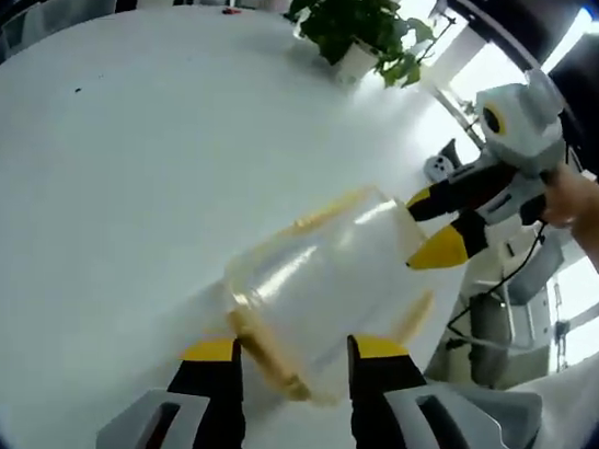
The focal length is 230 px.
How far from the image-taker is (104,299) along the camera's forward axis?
125 mm

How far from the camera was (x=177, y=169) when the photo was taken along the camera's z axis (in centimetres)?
20.5

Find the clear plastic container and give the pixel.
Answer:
[323, 278]

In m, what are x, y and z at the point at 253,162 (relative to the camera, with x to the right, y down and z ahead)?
(-0.051, -0.069, 0.250)

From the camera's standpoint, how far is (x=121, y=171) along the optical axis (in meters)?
0.175

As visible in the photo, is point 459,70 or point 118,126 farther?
point 459,70

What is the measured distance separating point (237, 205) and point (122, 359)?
17.3 centimetres

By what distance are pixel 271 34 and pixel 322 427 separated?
33.13 inches

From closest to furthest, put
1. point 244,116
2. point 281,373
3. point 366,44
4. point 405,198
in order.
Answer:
point 281,373 → point 244,116 → point 405,198 → point 366,44

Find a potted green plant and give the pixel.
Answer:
(356, 21)

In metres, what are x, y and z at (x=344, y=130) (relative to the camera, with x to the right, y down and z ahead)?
(0.077, -0.160, 0.371)

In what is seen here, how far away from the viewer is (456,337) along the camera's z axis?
1185 mm

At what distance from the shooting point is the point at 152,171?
191 mm

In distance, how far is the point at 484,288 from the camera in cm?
82.8

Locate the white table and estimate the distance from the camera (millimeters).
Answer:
(104, 185), 161 millimeters

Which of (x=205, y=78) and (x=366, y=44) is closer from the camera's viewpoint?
(x=205, y=78)

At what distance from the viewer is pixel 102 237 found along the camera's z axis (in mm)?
144

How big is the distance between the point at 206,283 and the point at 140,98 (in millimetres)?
261

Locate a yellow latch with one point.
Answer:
(268,363)

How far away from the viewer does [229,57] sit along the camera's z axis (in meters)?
0.351

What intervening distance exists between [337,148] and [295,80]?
0.631ft
